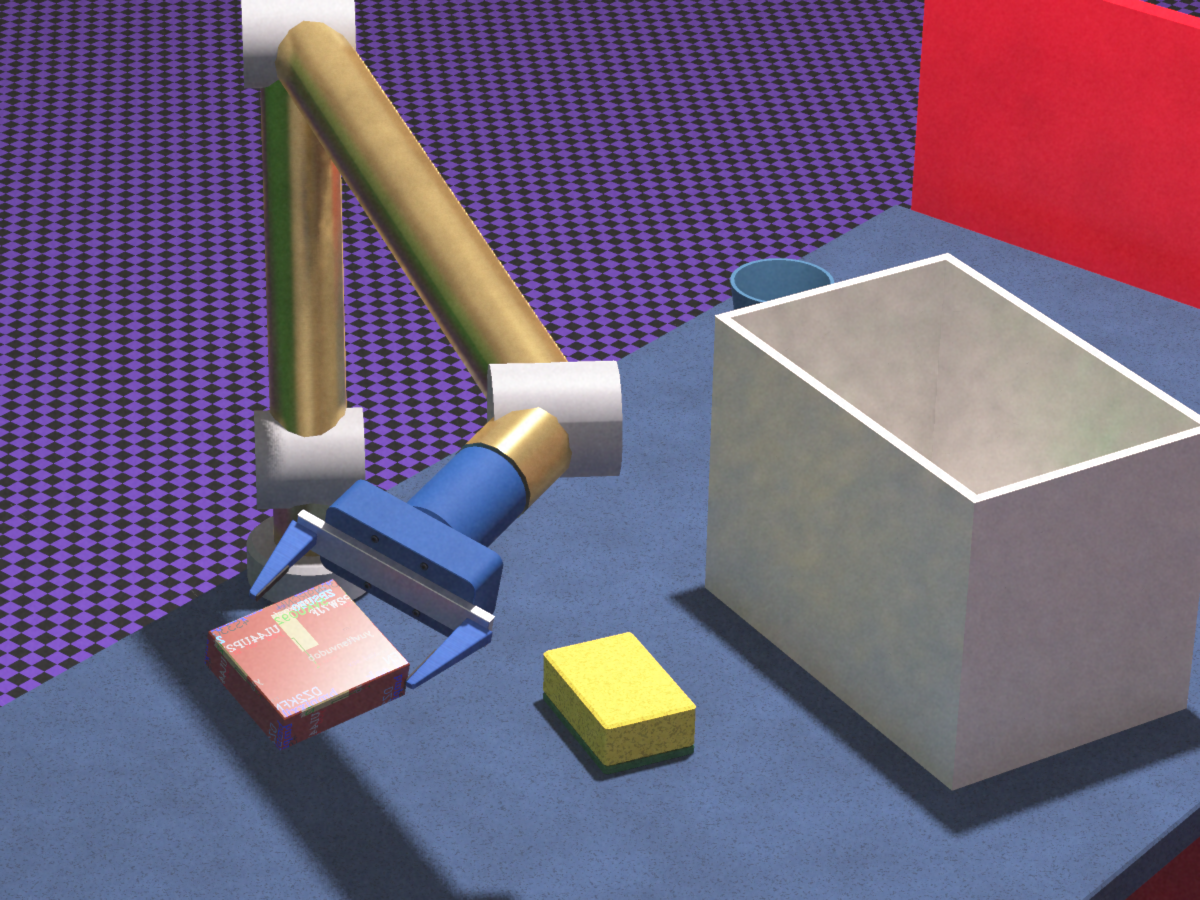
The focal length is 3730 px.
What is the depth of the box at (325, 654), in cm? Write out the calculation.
Real size ≈ 8.9 cm
Opposite edges: (233, 696), (378, 631)
Apparent size = √((378 − 233)² + (696 − 631)²) = 159 px
Depth = focal length × real size ÷ apparent size = 3730 × 8.9 ÷ 159 = 208.8 cm
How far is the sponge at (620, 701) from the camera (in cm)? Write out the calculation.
Real size ≈ 7.6 cm
Opposite edges: (575, 738), (661, 668)
Apparent size = √((661 − 575)² + (738 − 668)²) = 111 px
Depth = focal length × real size ÷ apparent size = 3730 × 7.6 ÷ 111 = 255.4 cm
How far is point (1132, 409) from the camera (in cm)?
252.1
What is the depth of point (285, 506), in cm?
263.2
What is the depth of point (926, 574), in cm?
243.2
